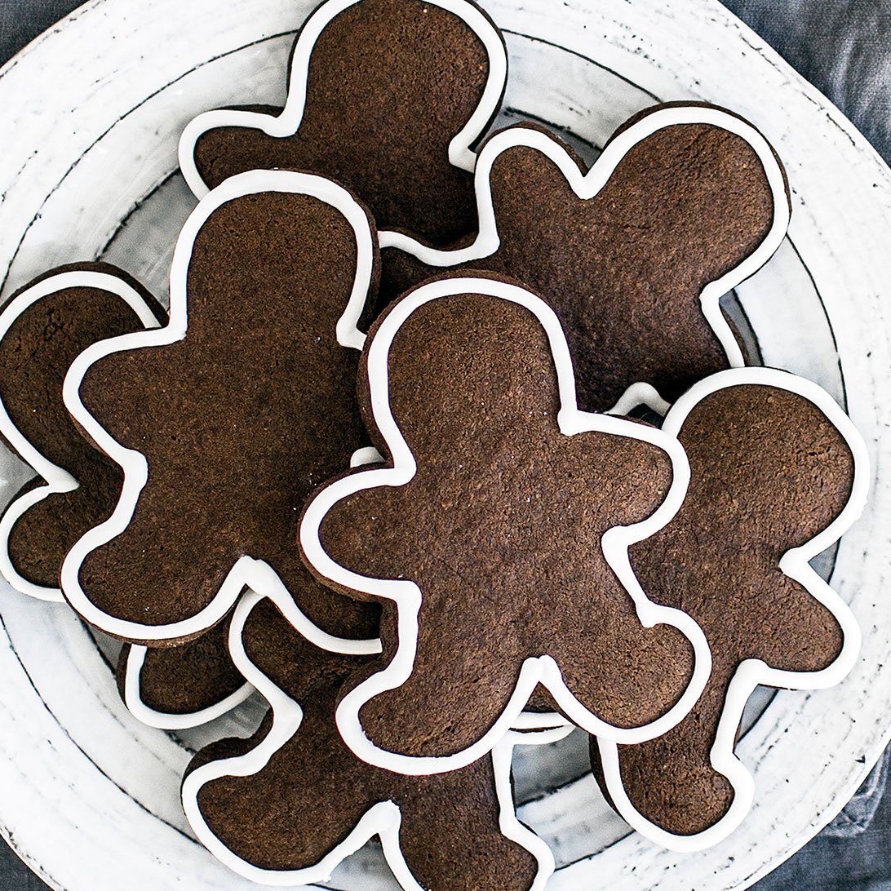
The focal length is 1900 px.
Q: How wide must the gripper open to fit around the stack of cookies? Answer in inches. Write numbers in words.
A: Seven inches.
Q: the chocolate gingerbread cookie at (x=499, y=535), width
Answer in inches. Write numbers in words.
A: Three inches.
